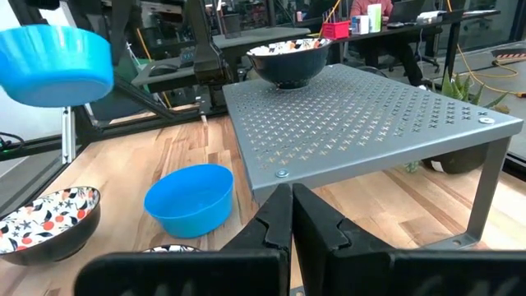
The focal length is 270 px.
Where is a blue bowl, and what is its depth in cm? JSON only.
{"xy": [189, 198], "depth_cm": 40.9}
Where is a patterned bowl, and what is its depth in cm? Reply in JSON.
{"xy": [46, 230], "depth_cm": 36.8}
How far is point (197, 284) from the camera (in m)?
0.037
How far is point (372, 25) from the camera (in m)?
2.507
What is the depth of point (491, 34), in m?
3.858
